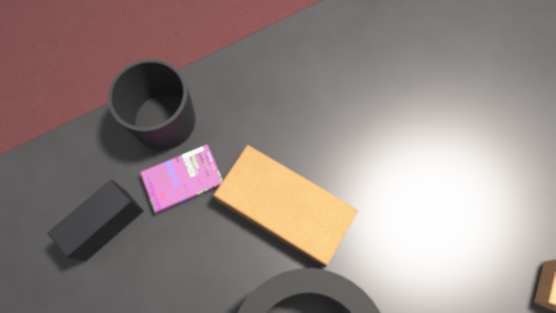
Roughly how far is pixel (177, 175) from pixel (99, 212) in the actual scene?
Around 6.8 centimetres.

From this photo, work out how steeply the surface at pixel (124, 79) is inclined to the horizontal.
Around 88 degrees.

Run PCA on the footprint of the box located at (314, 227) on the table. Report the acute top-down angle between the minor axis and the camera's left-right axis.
Around 57 degrees.

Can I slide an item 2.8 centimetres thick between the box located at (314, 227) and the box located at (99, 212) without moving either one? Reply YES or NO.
YES.

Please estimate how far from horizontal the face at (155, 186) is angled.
Around 0 degrees.

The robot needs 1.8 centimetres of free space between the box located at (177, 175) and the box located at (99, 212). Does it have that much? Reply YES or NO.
NO.

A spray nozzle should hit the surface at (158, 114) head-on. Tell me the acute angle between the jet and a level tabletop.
Around 90 degrees.

